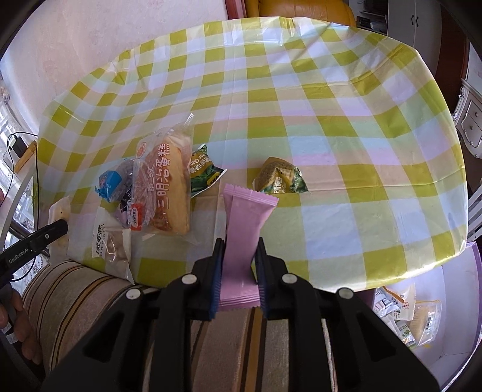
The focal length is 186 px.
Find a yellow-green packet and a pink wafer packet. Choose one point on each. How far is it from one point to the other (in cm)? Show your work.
Yellow-green packet: at (278, 178), depth ≈ 16.7 cm
Pink wafer packet: at (242, 229), depth ≈ 10.7 cm
Difference in the image plane ≈ 5.0 cm
Depth difference = 16.7 - 10.7 = 6.0 cm
Distance = √(difference in the image plane² + depth difference²) = √(5.0² + 6.0²) = 7.8 cm
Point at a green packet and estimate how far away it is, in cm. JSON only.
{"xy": [203, 169], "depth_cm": 20.5}
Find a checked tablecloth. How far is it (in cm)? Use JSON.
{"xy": [301, 105], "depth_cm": 28.3}
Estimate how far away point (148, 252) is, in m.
0.177
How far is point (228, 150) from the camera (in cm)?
24.2
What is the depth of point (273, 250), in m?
0.162
